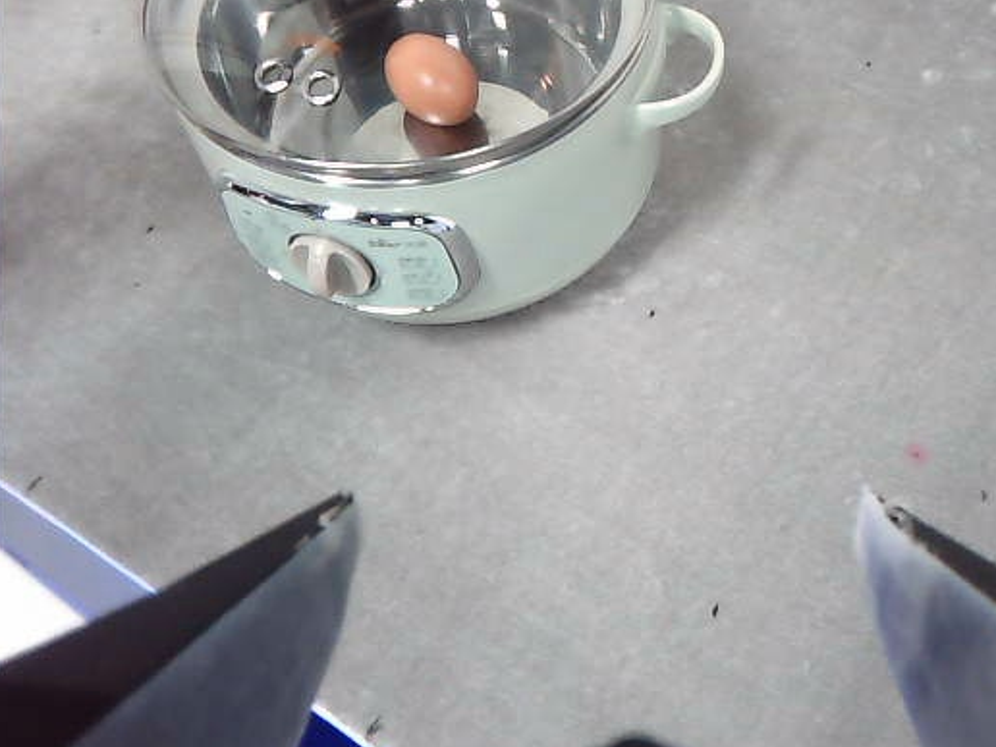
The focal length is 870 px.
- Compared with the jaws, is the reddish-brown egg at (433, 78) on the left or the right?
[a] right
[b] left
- b
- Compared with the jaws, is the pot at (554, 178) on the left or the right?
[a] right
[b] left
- b
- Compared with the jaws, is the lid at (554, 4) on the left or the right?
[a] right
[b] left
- b
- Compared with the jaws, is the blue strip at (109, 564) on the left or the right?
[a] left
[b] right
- a
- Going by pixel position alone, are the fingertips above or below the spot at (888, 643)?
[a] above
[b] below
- a
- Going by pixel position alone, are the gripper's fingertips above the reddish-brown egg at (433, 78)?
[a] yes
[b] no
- b
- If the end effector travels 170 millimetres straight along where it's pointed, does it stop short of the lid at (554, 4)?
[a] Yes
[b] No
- a
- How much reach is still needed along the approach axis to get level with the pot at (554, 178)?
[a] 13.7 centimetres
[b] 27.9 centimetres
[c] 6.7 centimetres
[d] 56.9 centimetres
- b
